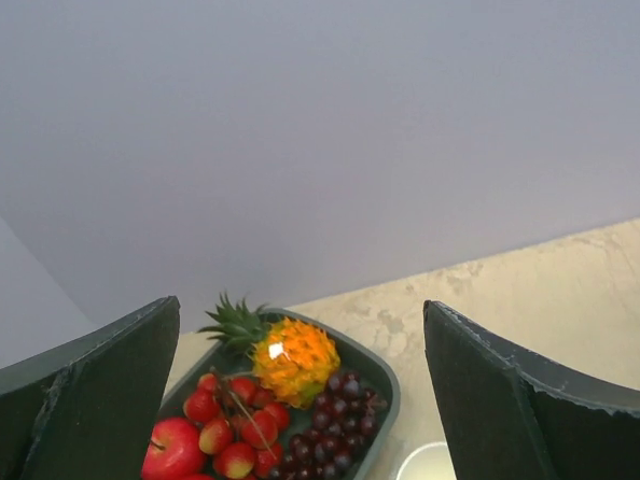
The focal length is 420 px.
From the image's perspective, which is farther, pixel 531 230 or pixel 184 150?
pixel 531 230

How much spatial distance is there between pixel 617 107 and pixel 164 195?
0.602 m

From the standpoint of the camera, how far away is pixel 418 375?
22.01 inches

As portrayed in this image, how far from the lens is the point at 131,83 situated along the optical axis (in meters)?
0.432

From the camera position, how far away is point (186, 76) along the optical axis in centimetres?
43.8

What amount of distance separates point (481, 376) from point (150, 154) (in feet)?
1.545

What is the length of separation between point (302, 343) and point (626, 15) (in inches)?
21.05

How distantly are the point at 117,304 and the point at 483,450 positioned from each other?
623 mm

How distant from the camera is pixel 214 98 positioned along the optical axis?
45.6 centimetres

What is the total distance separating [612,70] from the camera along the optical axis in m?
0.515

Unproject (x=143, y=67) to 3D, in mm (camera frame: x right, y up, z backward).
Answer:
(-179, 176, -425)

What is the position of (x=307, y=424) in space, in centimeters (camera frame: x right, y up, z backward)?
(-1.5, -22.6, -51.1)

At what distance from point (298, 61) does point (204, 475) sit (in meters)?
0.462

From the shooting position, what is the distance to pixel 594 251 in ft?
2.153

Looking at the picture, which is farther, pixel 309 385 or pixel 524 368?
pixel 309 385

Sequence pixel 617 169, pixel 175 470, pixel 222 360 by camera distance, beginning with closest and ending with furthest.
pixel 175 470
pixel 222 360
pixel 617 169

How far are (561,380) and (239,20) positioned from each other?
1.424 feet

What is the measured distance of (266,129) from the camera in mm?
489

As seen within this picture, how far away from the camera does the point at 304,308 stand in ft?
2.213

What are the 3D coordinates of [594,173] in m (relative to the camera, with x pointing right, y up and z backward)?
(0.408, 0.099, -0.616)

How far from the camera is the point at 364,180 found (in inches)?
21.88

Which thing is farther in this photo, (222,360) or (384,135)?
(222,360)

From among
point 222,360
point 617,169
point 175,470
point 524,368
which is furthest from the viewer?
point 617,169
